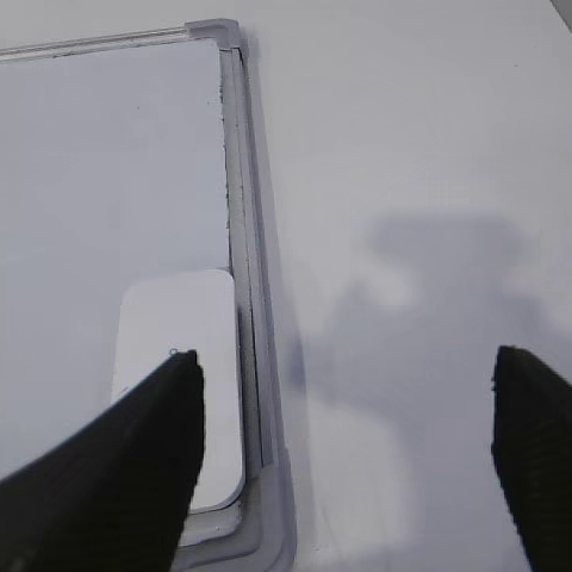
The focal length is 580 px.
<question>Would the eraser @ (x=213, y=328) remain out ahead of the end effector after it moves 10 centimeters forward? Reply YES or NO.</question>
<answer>YES</answer>
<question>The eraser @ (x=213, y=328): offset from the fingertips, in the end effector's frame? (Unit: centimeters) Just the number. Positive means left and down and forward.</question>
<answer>(6.6, 8.4, 16.7)</answer>
